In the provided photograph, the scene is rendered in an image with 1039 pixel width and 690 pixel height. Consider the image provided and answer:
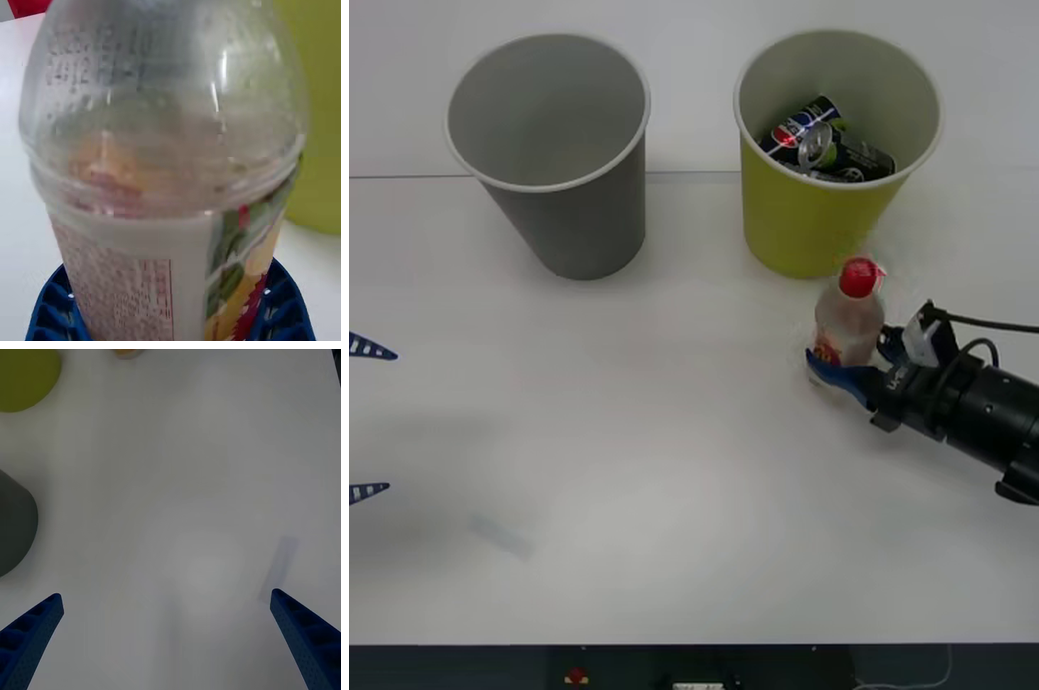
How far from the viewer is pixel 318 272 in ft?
0.62

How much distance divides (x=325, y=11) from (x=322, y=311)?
0.17m

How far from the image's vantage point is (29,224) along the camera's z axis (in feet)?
0.75

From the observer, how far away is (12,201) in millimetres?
248

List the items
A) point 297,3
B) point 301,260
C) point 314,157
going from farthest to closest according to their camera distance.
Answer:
point 301,260, point 314,157, point 297,3

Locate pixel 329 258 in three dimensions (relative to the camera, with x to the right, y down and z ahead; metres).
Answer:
(0.111, 0.061, 0.196)

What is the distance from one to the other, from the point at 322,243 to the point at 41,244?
0.686 ft

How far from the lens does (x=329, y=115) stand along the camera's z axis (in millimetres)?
149

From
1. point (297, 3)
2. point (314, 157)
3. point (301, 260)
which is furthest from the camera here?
point (301, 260)

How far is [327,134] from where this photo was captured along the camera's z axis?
0.517ft

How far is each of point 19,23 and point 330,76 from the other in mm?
849

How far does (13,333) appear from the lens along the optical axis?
0.544ft

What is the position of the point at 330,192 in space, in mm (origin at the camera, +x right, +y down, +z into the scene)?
(104, 14, 182)

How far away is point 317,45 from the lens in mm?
133

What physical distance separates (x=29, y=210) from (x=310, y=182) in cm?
22.4

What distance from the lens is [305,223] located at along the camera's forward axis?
211 mm

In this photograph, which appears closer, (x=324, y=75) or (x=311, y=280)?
(x=324, y=75)

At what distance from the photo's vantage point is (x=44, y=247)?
212 mm

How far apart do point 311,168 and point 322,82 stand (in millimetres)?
58

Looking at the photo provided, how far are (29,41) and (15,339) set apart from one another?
645mm

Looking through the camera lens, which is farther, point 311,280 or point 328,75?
point 311,280

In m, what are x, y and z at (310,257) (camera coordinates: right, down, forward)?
(0.098, 0.061, 0.197)

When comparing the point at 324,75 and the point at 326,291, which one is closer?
the point at 324,75
